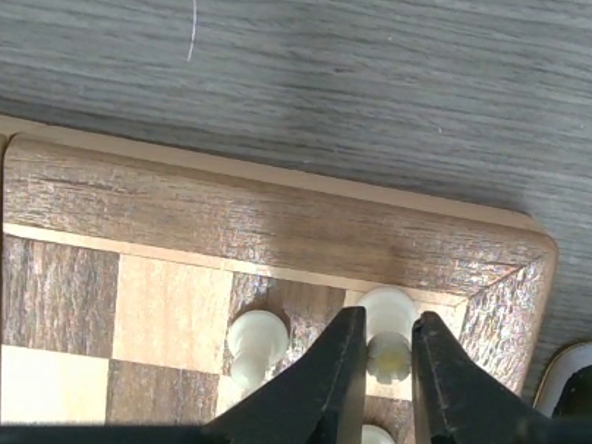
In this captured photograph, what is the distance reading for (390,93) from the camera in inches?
7.04

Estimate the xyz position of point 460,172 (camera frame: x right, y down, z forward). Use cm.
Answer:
(4.9, -1.5, 18.2)

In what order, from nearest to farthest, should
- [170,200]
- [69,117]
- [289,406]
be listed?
[289,406]
[170,200]
[69,117]

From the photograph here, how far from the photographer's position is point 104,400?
0.18 meters

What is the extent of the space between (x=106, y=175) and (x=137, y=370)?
5.4 centimetres

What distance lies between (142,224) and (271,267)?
0.111ft

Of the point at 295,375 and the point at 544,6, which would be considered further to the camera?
the point at 544,6

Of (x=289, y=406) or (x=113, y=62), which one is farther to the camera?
(x=113, y=62)

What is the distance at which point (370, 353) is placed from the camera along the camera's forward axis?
0.527ft

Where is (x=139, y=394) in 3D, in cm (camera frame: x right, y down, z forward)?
(-4.2, 4.8, 18.2)

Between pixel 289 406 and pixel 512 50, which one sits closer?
pixel 289 406

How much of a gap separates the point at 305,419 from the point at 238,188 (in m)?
0.09

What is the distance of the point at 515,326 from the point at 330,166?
7.0 centimetres

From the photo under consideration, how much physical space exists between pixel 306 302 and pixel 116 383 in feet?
0.19

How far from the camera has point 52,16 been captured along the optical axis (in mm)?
183

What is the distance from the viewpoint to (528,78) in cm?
17.4

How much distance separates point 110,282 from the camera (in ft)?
0.57

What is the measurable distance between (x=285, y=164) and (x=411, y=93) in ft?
0.14

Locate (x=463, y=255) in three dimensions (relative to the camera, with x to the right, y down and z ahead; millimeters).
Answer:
(44, 9, 163)

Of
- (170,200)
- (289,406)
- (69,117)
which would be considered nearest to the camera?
(289,406)

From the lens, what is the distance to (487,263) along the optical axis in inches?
6.42

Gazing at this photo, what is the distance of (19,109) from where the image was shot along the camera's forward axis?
0.19m

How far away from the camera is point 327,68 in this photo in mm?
179
